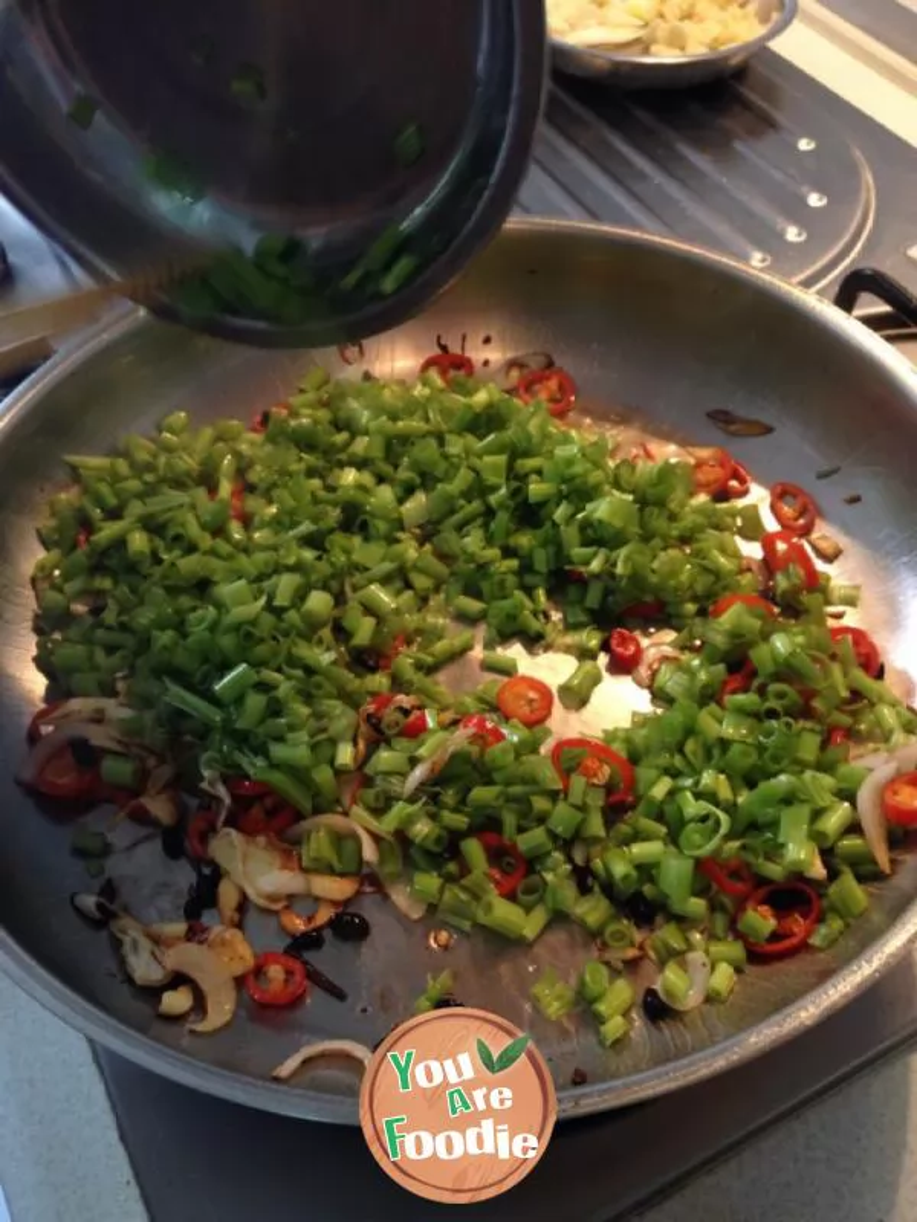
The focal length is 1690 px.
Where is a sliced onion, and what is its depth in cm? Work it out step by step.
Location: (64, 740)
Edge pixels: (17, 773), (110, 730)
Size in the image = √((110 - 17)² + (773 - 730)²) = 102 px
Physical size ≈ 2.9 cm
Distance from the camera = focal length × physical size / size in the image = 1690 × 2.9 / 102 = 48.0 cm
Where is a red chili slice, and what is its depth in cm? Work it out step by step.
Location: (596, 767)
Edge pixels: (554, 746), (633, 785)
Size in the image = √((633 - 554)² + (785 - 746)²) = 88 px
Physical size ≈ 2.5 cm
Distance from the camera = focal length × physical size / size in the image = 1690 × 2.5 / 88 = 48.0 cm
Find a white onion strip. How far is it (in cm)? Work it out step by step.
Location: (321, 1051)
Edge pixels: (271, 1071), (366, 1047)
Size in the image = √((366 - 271)² + (1071 - 1047)²) = 98 px
Physical size ≈ 2.5 cm
Distance from the camera = focal length × physical size / size in the image = 1690 × 2.5 / 98 = 43.1 cm
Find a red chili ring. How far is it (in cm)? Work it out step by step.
Location: (784, 918)
Edge pixels: (764, 958), (803, 883)
Size in the image = √((803 - 764)² + (958 - 883)²) = 85 px
Physical size ≈ 2.2 cm
Distance from the camera = focal length × physical size / size in the image = 1690 × 2.2 / 85 = 43.7 cm
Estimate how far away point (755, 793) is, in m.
0.46
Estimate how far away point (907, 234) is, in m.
0.62
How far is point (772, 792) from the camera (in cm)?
45.7
